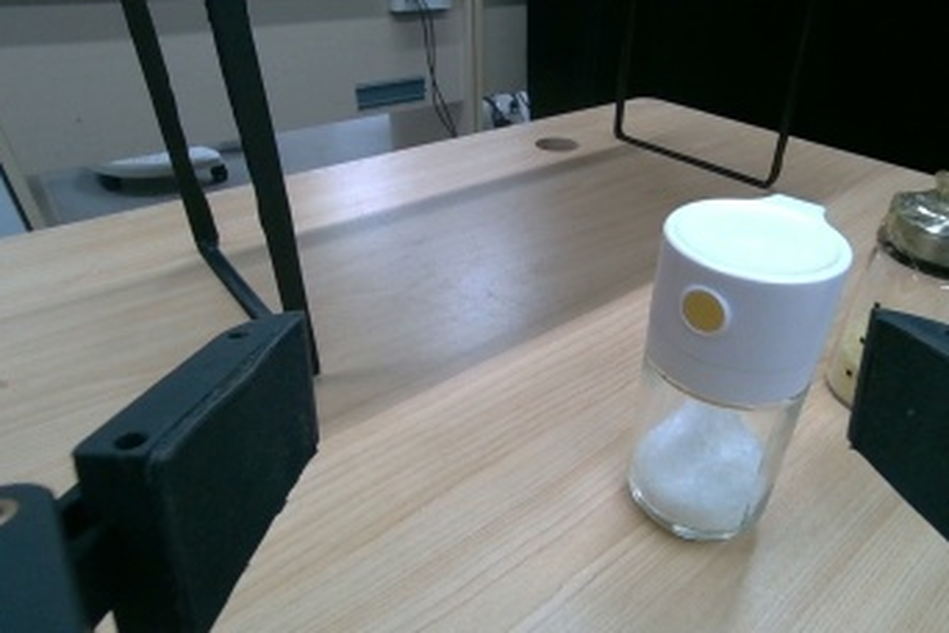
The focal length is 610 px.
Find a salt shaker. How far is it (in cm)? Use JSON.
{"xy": [739, 365], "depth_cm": 23.2}
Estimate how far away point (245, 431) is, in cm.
7.4
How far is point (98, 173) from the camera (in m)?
2.15
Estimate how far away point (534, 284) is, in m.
0.51
